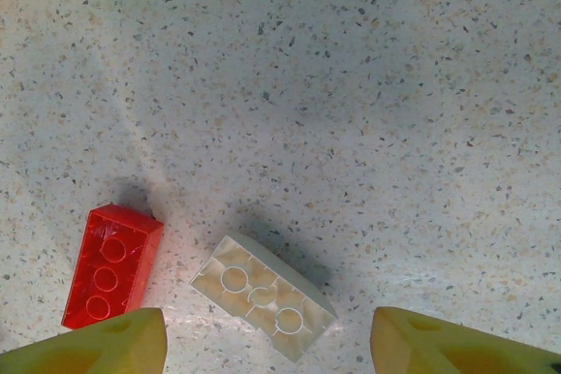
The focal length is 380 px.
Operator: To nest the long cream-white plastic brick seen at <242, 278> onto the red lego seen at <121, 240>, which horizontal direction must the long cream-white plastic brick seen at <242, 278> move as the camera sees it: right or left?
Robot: Left
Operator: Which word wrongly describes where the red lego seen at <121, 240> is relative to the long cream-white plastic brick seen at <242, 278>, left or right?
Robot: Right
